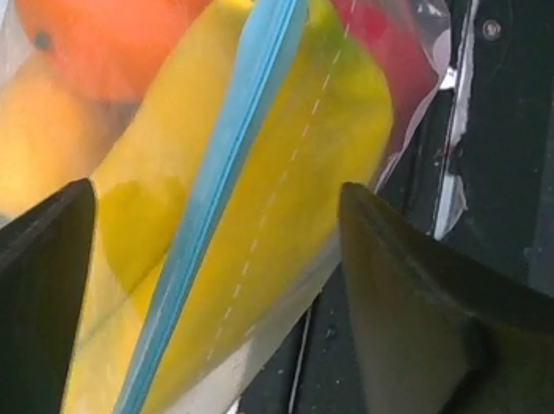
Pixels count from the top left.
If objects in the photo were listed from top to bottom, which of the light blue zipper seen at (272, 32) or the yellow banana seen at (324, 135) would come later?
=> the yellow banana
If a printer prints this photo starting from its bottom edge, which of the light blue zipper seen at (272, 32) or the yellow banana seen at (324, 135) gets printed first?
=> the yellow banana
